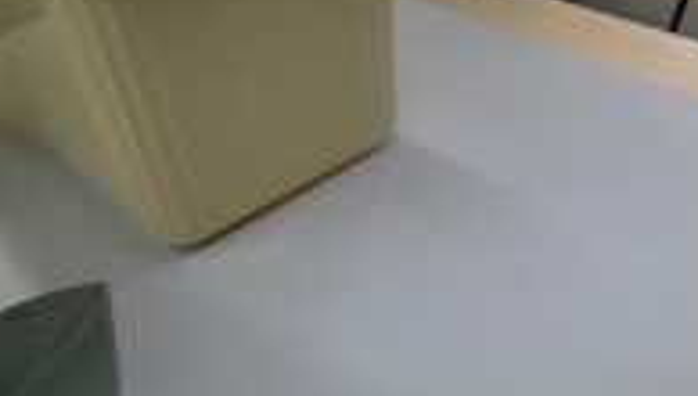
Prompt: Camera-to-spot at pixel (5, 351) range in centimeters?
Response: 7.6 centimeters

Prompt: Taking 56 centimeters as the threshold, is the bin at (192, 48) beyond it from the camera?
Response: no

Prompt: Tell me the distance from the viewpoint to the spot at pixel (422, 379). Give it in centimeters.
Response: 26.8 centimeters

Prompt: Estimate, in the real 3D scene, the distance from the bin at (192, 48) to the spot at pixel (5, 351). Give it in centimeters.
Response: 23.4 centimeters

